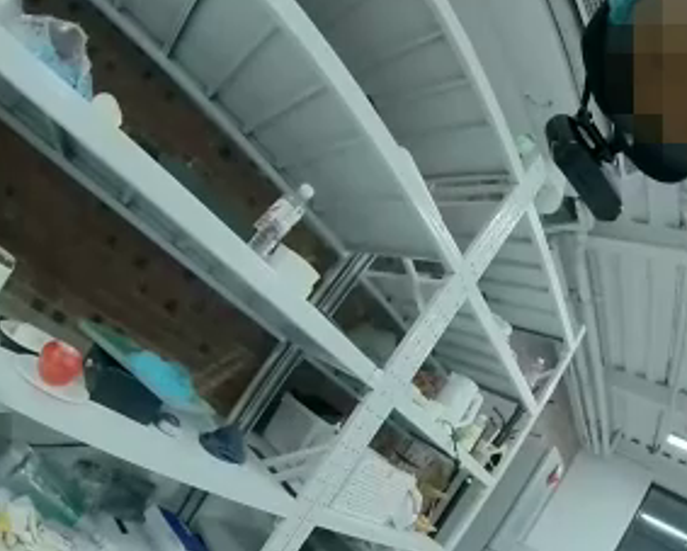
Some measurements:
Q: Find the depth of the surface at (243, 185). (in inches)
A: ~54.5 inches.
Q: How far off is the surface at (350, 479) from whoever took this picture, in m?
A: ~0.952 metres.
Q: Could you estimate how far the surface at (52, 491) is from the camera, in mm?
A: ~704 millimetres.
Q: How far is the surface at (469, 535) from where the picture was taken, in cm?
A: ~187.8 centimetres.
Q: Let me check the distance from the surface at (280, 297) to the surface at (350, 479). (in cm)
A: ~59.0 centimetres.
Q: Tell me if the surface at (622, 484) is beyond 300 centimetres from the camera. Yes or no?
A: Yes.
